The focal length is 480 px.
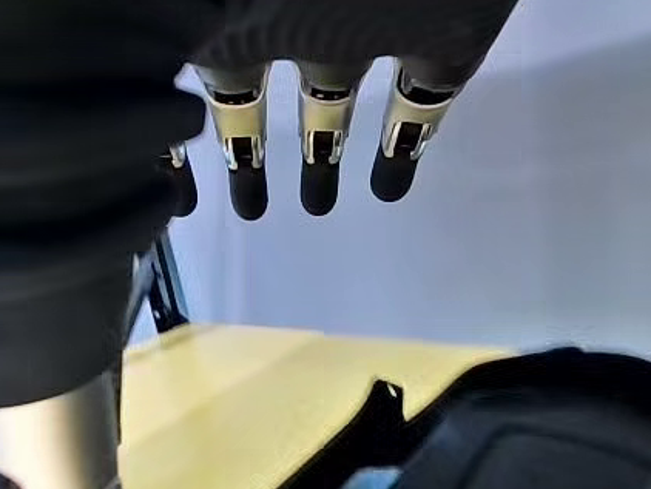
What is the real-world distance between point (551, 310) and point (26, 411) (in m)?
0.536

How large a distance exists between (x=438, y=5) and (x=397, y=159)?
4.31 inches

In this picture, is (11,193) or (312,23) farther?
(312,23)

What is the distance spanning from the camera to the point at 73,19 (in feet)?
0.156

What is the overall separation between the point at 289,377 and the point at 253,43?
463 millimetres

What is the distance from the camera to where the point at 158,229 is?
6.7cm

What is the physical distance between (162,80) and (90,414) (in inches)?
2.00

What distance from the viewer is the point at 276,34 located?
0.254 feet

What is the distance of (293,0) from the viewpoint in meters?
0.070

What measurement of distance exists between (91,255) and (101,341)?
1.6 centimetres

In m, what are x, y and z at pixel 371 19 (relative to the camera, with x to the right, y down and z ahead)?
(0.007, -0.034, 0.080)

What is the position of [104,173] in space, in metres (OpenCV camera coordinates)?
(-0.026, -0.008, 0.057)

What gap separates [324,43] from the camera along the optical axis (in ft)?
0.273

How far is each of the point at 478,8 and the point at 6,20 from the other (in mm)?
69

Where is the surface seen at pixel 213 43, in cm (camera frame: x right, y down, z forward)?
(-1.6, -2.8, 7.3)

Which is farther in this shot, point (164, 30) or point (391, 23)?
point (391, 23)

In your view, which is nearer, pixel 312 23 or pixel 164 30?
pixel 164 30

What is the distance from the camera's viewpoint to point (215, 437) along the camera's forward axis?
0.411 m

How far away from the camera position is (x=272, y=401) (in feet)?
1.498

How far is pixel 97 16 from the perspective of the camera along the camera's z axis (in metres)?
0.049

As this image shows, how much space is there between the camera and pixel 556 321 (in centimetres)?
52.0
